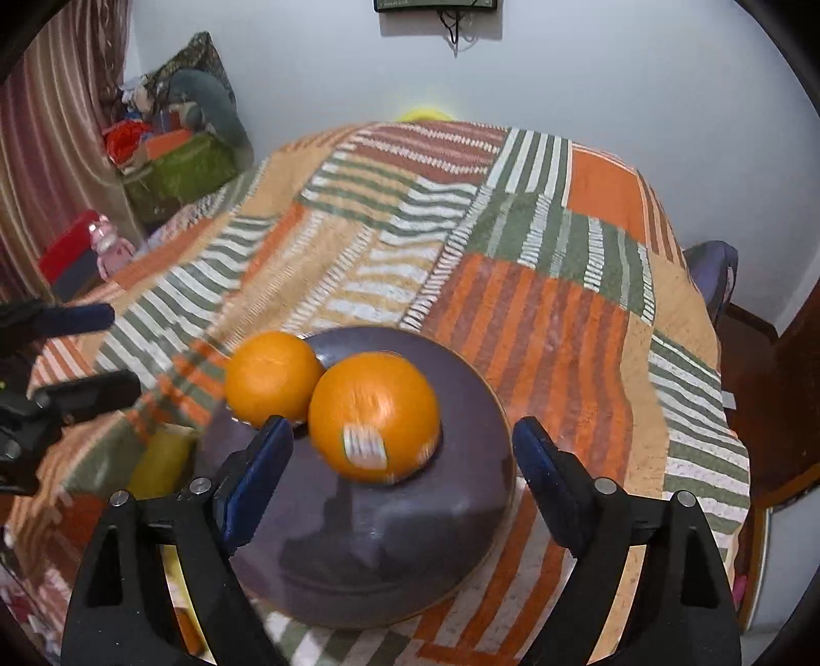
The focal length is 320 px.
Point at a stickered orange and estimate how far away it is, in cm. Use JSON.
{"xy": [374, 421], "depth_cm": 13.7}
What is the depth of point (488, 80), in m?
0.755
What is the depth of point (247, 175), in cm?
40.5
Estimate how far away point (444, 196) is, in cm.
32.9
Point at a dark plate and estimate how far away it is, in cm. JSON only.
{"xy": [343, 554], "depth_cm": 13.8}
